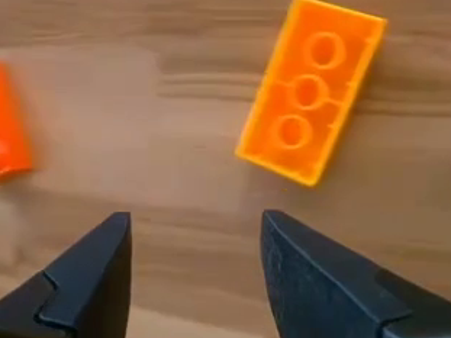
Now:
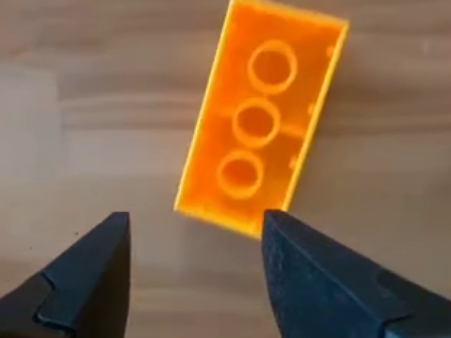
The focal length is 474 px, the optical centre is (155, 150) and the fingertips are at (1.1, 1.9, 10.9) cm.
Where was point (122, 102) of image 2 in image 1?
[207, 78]
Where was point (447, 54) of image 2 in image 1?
out of view
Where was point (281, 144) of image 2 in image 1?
[326, 109]
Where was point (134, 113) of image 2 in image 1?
[215, 87]
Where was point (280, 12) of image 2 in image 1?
[332, 9]
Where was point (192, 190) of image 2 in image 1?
[252, 141]
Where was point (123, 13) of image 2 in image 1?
[217, 11]
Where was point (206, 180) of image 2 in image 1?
[265, 133]
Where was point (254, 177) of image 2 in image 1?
[302, 134]
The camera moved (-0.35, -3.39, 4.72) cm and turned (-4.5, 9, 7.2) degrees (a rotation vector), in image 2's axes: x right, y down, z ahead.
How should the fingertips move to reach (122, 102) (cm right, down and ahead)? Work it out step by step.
Same point in image 1: (207, 78)
Lens distortion: small
Corrected for the turn = (207, 78) rotated by (4.5, -9, -7.2) degrees = (121, 38)
Disparity in y = 38 - 102 = -64 px
Pixels from centre = 38 - 150 = -112 px
Depth = (focal length * move down - pixels from centre * move ahead) / disparity = (474 * (-3.39) - (-112) * 4.72) / (-64) = (-1606.86 - (-528.64)) / (-64) = -1078.22 / (-64) = 16.8 cm
Right of the camera = (x - centre x) * depth / focal length = (122 - 155) * 16.8 / 474 = -1.2 cm
Down from the camera = (y - centre y) * depth / focal length = (102 - 150) * 16.8 / 474 = -1.7 cm
Offset = (right, down, depth) - fingertips = (-1.2, -1.7, 16.8) - (1.1, 1.9, 10.9) = (-2.3, -3.6, 5.9) cm
Would the fingertips close on that exact spot? no
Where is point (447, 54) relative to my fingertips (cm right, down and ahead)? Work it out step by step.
Same point in image 1: out of view, so can't triangulate
Estimated depth: about 13.9 cm
Right of the camera: about 8.7 cm
Down from the camera: about -2.9 cm
Offset = (right, down, depth) - fingertips = (8.7, -2.9, 13.9) - (1.1, 1.9, 10.9) = (7.6, -4.8, 3.0) cm
Would the fingertips close on that exact spot? no
